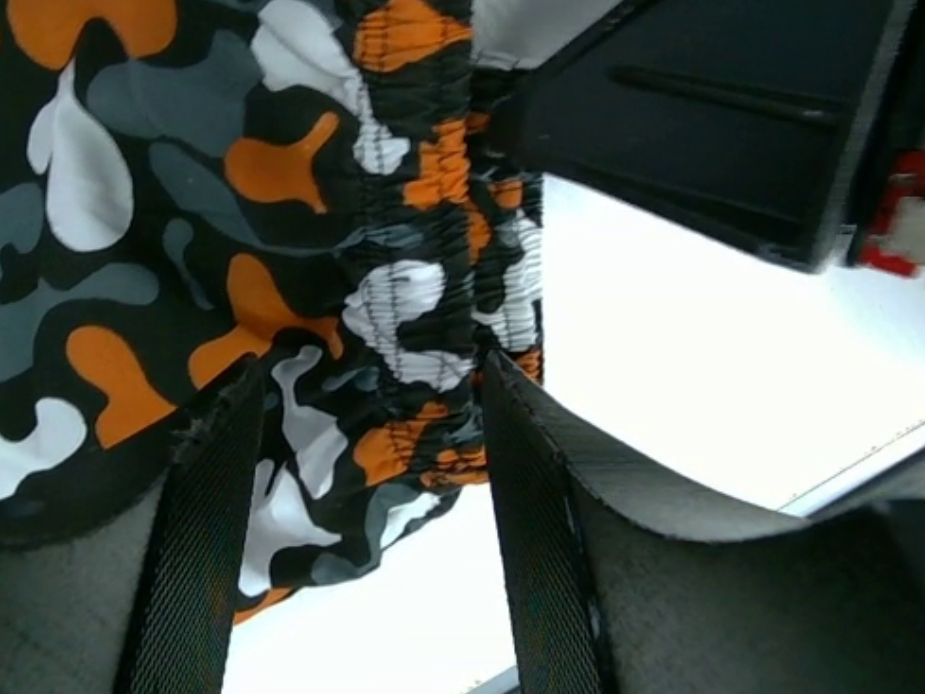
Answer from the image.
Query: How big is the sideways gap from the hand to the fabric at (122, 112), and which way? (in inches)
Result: left by 2.1 in
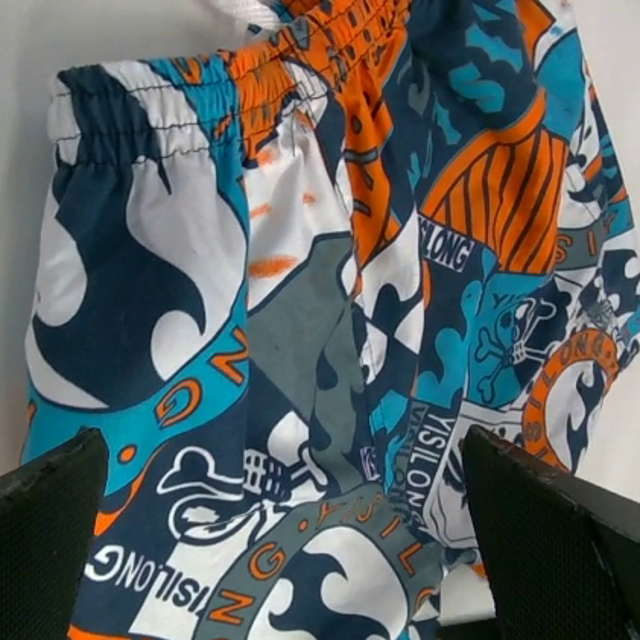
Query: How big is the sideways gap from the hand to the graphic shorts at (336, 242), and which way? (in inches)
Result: right by 0.8 in
